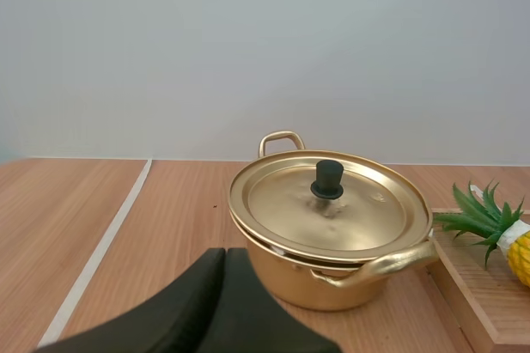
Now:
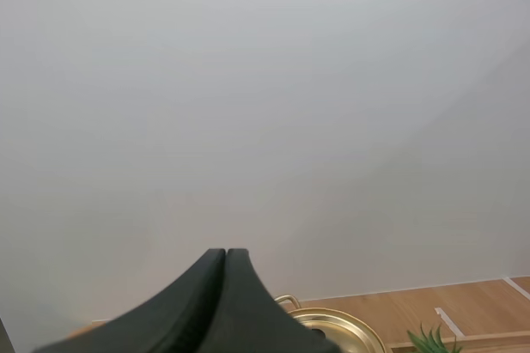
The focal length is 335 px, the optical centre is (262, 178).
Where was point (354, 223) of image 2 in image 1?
[390, 61]
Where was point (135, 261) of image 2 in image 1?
[89, 78]
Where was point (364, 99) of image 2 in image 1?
out of view
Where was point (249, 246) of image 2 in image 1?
[244, 75]
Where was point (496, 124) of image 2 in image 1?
out of view
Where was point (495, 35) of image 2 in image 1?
out of view
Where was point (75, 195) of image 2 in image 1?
out of view
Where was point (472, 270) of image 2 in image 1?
[520, 150]
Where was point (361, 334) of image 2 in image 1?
[388, 183]
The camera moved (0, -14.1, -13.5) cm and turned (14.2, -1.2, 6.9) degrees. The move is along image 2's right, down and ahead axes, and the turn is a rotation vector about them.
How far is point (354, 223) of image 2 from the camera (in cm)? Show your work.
Same point in image 1: (390, 61)
Lens distortion: small
With the camera's turn undone = (390, 61) rotated by (-14.2, 1.2, -6.9) degrees = (381, 134)
Shift in y = 134 - 223 = -89 px
Pixels from centre = 134 - 178 = -44 px
Depth = (focal length · move down - pixels from centre · move ahead) / shift = (335 · (-14.1) - (-44) · (-13.5)) / (-89) = (-4723.5 - 594) / (-89) = -5317.5 / (-89) = 59.7 cm
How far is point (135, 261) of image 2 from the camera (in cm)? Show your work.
Same point in image 1: (89, 78)
Lens distortion: small
With the camera's turn undone = (89, 78) rotated by (-14.2, 1.2, -6.9) degrees = (98, 184)
Shift in y = 184 - 261 = -77 px
Pixels from centre = 184 - 178 = 6 px
Depth = (focal length · move down - pixels from centre · move ahead) / shift = (335 · (-14.1) - 6 · (-13.5)) / (-77) = (-4723.5 - (-81)) / (-77) = -4642.5 / (-77) = 60.3 cm
